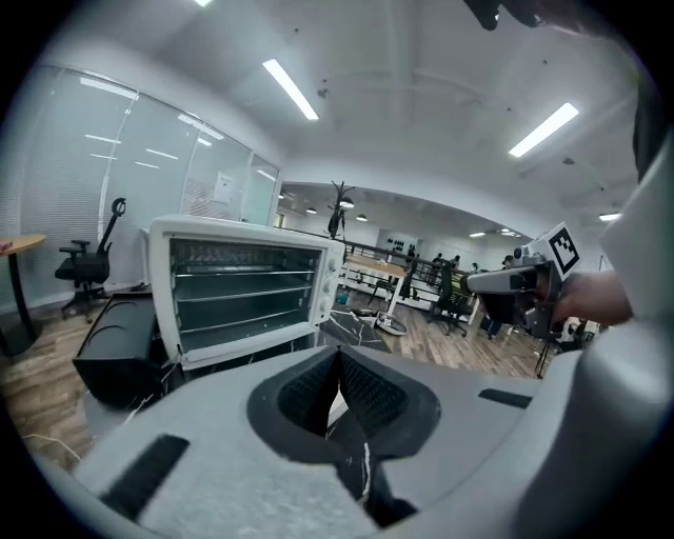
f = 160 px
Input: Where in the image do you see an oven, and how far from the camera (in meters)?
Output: <243, 291>, 0.30m
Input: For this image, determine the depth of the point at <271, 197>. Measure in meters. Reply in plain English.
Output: The point at <271, 197> is at a depth of 3.41m.
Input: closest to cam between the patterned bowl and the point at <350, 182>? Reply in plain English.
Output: No patterned bowl in view, so I can't say.
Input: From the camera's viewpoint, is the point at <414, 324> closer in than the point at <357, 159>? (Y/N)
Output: Y
